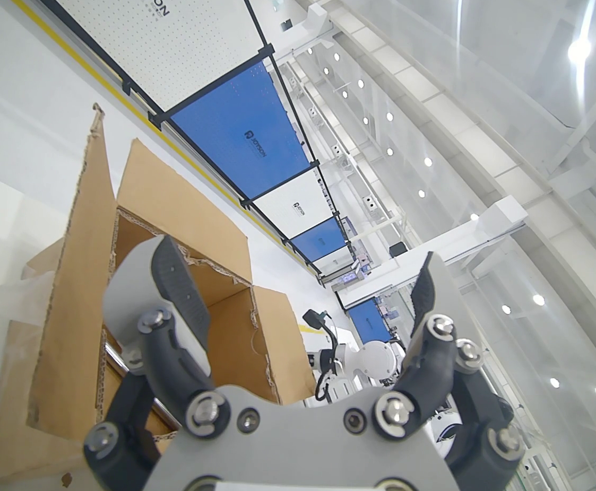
For my depth test, please say which of the box at pixel x=180, y=211 and point x=558, y=187 is the farther object.
point x=558, y=187
Given point x=58, y=449 and point x=167, y=116, return the one farther from the camera.
point x=167, y=116
Let me check the distance from point x=342, y=171 to the box at pixel x=180, y=211. I need it in meters. Number only.
9.23
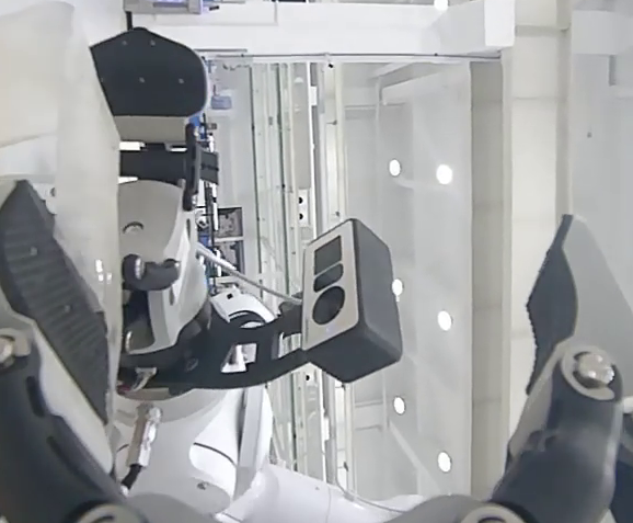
For my depth test, please say which of point x=549, y=200 and point x=383, y=156 is the farther object.
point x=383, y=156
Given point x=263, y=200 and point x=526, y=159, return the one farther from the camera.
point x=263, y=200
Let me check the distance from point x=549, y=63 to point x=526, y=159. I need it in meters. Number only.
1.49
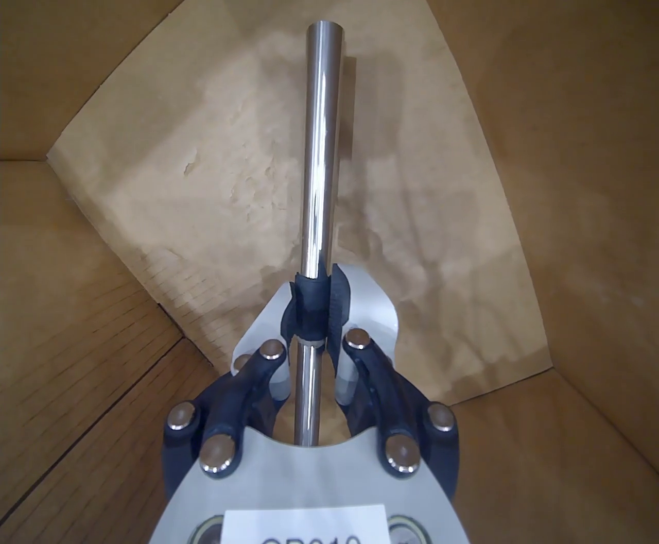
For my depth test, please say which of the open brown cardboard box at pixel x=102, y=360 and point x=76, y=452 is the farther object.
open brown cardboard box at pixel x=102, y=360
Given point x=258, y=411 and point x=431, y=308, return the one farther from the camera.
point x=431, y=308
Let me check the distance from the open brown cardboard box at pixel x=102, y=360 to point x=181, y=237. I need it in meters. Number only.
0.08
